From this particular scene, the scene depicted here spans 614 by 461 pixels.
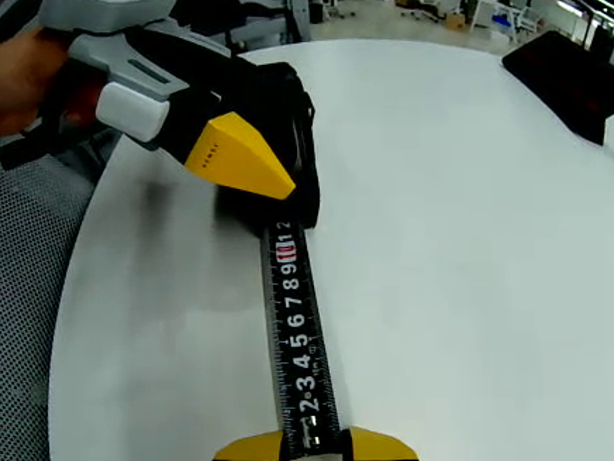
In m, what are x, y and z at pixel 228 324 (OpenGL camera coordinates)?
(-0.042, -0.049, -0.149)

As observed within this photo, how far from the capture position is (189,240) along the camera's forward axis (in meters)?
0.188

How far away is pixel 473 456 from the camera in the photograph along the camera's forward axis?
9.4cm

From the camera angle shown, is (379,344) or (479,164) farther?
(479,164)

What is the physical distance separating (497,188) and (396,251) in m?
0.106

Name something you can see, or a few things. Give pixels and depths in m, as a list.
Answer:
- case (285, 106): 0.154 m
- numbered blade (297, 333): 0.119 m

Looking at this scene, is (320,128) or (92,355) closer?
(92,355)

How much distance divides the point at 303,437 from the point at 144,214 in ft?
0.646

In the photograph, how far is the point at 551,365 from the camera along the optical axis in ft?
0.370

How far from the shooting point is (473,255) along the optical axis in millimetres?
160

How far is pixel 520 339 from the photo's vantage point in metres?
0.126

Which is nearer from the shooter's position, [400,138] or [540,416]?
[540,416]

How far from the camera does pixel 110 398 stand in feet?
0.412

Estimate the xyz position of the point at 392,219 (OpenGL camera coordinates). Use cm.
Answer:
(5.2, 0.8, -18.0)

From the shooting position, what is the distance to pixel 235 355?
5.44 inches

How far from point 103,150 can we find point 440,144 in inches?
14.02

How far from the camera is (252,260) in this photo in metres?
0.173
